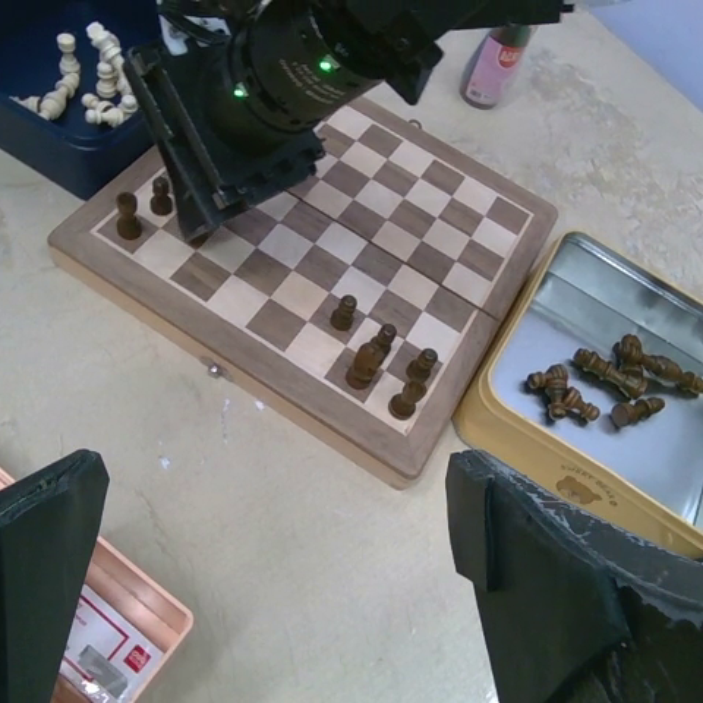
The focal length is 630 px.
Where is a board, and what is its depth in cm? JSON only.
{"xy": [409, 233], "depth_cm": 48.1}
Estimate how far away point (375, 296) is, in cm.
44.5
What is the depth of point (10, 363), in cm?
39.4
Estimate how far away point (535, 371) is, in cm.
47.1
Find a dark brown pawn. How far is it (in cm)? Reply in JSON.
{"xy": [128, 220], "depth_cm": 41.6}
